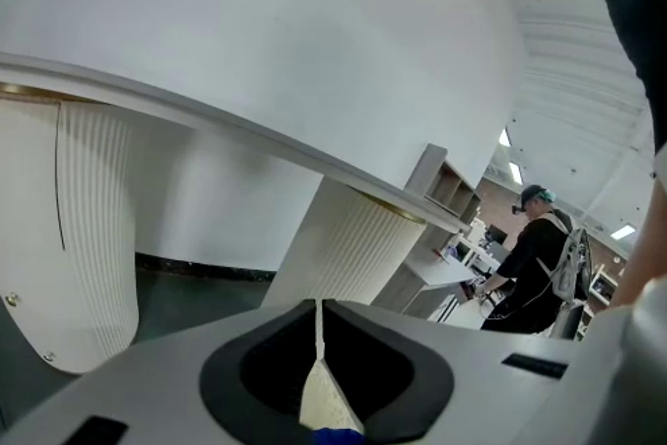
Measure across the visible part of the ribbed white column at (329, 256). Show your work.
Physical size ≈ 24.7 cm
Edges: (294, 238), (384, 284)
Size in pixels = √((384 − 294)² + (284 − 238)²) = 101 px
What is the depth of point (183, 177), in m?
0.624
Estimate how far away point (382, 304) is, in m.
1.024
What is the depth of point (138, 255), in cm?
65.7
